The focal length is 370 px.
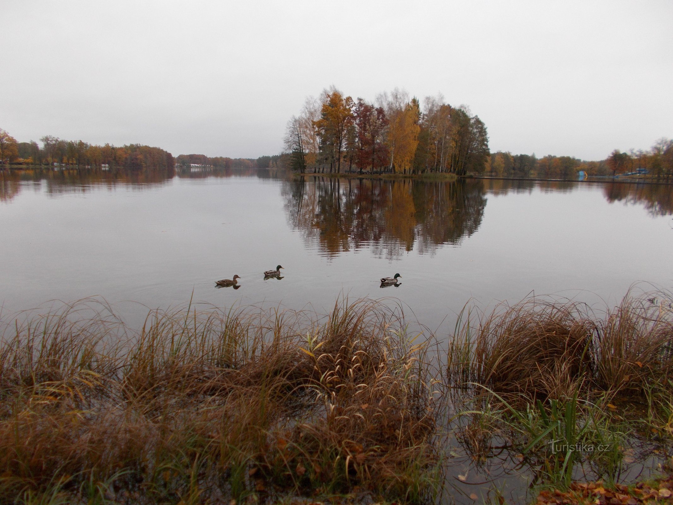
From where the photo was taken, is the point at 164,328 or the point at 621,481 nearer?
the point at 621,481

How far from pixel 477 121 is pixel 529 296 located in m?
72.2

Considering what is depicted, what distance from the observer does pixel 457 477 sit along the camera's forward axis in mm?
3389

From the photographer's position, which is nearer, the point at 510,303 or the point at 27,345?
the point at 27,345

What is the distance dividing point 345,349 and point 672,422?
11.5 feet

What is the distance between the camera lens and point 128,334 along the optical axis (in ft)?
18.5

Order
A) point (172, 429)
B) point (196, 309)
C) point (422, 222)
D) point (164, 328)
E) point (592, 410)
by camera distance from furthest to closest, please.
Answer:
point (422, 222)
point (196, 309)
point (164, 328)
point (592, 410)
point (172, 429)

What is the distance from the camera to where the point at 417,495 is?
302 cm

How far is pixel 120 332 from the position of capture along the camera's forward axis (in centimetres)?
580

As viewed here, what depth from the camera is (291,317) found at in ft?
20.8

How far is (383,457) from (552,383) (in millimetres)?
2464

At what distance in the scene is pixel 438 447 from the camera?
368cm

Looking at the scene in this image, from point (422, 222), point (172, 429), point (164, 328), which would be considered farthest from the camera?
point (422, 222)

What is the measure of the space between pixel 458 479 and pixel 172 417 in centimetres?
266

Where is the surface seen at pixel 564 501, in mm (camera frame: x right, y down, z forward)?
(1764, 1923, 2846)

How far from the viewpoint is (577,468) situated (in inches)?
137

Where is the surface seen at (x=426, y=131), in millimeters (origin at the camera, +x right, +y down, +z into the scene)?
(14543, -19689, 59812)

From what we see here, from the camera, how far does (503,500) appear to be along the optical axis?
10.0ft

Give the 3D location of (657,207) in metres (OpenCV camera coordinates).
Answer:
(24.46, -3.46, 28.12)

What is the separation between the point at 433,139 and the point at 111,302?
58.6 m

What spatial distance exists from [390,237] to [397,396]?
10.8m

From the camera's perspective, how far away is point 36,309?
6.47 m

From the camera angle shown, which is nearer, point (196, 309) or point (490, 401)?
point (490, 401)
